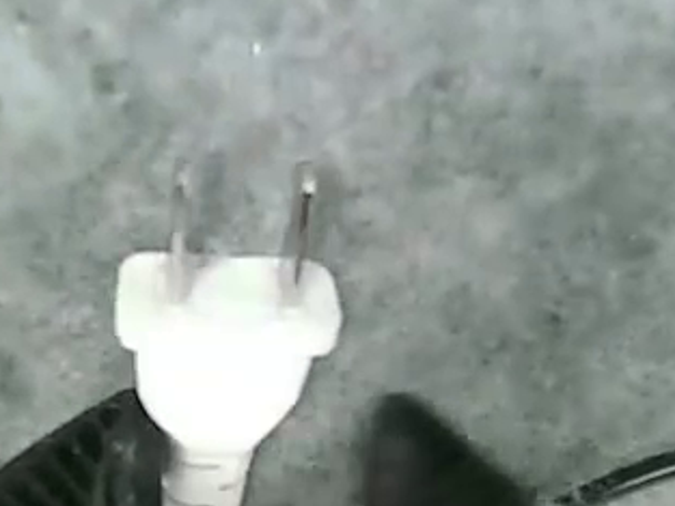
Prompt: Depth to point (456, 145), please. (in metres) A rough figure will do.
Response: 0.12m.

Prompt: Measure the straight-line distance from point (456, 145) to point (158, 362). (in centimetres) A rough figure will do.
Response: 4cm.

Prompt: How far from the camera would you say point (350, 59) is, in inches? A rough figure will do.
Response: 4in.

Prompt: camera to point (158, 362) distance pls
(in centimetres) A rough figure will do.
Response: 11cm.

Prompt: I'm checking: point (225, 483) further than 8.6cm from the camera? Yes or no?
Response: Yes.

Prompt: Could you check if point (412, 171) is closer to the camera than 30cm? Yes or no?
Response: Yes.

